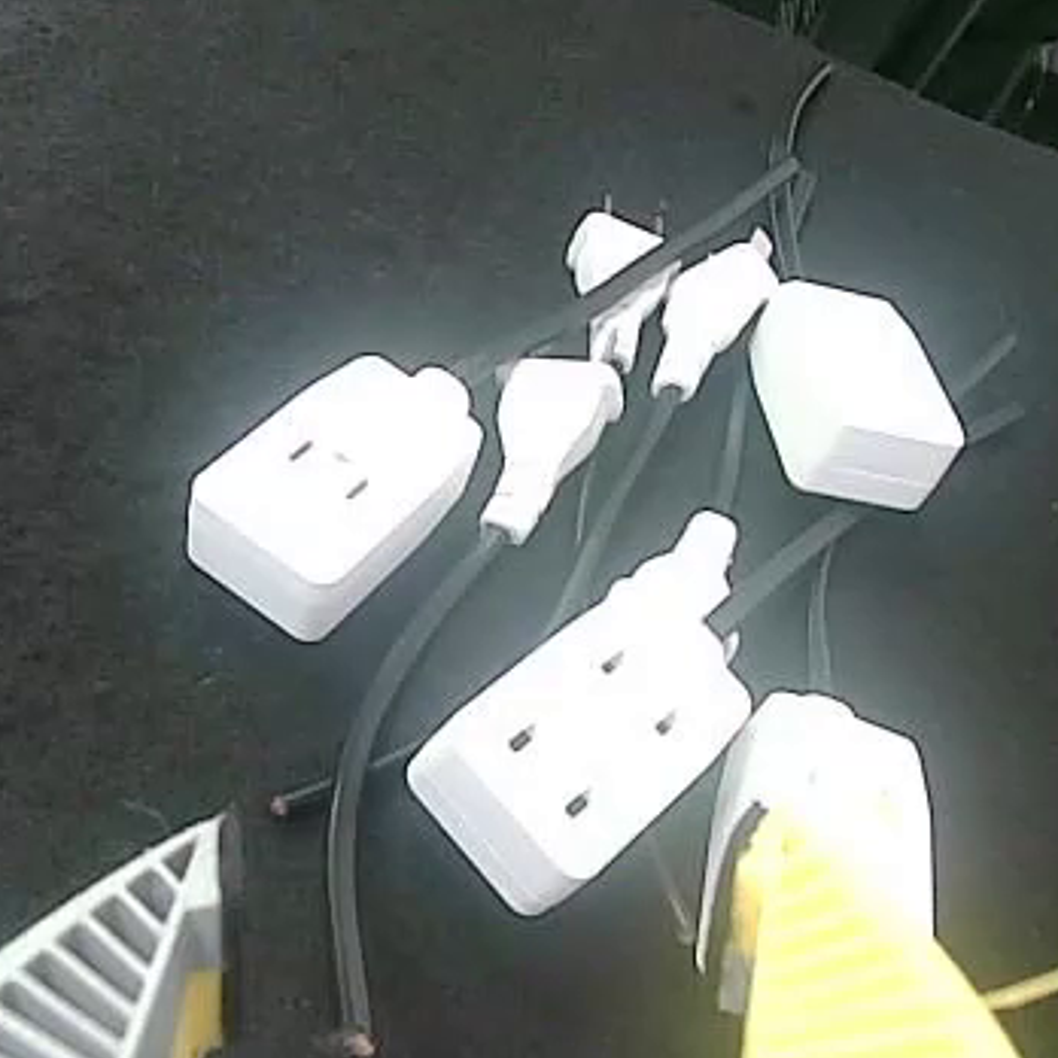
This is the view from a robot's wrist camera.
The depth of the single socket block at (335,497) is 0.22 m.
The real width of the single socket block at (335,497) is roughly 0.03 m.
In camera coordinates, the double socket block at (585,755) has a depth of 0.20 m.
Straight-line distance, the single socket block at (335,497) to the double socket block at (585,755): 0.06 m.
